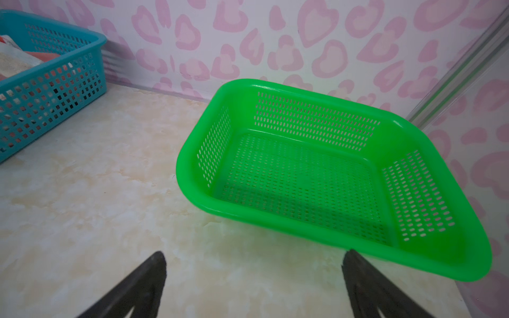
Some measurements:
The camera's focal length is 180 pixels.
how far is the hand from the blue basket at pixel 50,91 at the finger tips
I need it in mm. Just the number. -> 435
how far is the hand from the green basket at pixel 310,164 at the finger tips
I need it in mm. Just the number. -> 292
